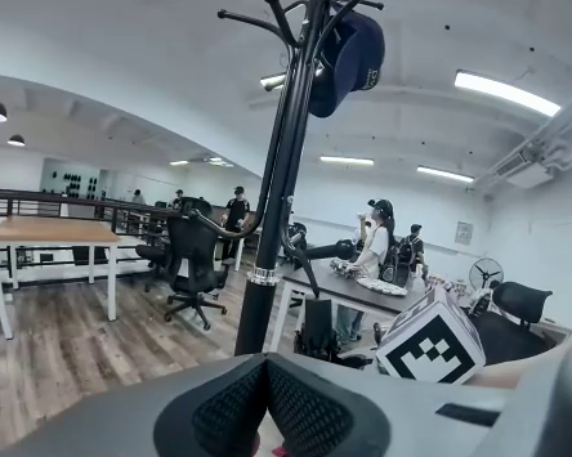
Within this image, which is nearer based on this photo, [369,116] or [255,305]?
[255,305]

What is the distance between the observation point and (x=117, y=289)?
5.548 feet

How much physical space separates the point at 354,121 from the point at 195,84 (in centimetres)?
300.7

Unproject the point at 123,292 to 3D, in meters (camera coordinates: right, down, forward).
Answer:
(-1.812, 0.677, 1.660)

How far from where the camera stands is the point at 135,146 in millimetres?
4109

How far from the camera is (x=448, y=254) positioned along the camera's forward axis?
4.07m

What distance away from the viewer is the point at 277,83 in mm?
400

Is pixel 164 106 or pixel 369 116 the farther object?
pixel 369 116

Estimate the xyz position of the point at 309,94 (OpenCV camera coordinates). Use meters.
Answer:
(0.041, -0.218, 0.289)

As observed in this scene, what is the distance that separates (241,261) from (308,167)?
3.17 metres

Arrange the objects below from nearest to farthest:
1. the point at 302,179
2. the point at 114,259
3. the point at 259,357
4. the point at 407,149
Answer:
the point at 259,357
the point at 114,259
the point at 407,149
the point at 302,179

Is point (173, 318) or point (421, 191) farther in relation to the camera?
point (421, 191)

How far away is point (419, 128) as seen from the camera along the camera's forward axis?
327.5 cm

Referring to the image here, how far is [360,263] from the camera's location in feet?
5.57

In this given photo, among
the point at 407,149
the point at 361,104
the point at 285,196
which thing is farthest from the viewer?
the point at 407,149

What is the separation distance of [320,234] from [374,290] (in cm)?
380.1

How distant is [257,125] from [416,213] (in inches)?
168.81

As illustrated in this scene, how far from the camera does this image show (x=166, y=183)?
188.94 inches

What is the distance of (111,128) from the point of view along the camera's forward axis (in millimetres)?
3587

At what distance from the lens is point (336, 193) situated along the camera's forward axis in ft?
16.66

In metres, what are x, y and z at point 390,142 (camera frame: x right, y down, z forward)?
(2.352, -1.970, 4.025)

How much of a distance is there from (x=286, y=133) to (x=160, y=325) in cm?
185.3

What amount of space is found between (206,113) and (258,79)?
105.1 centimetres
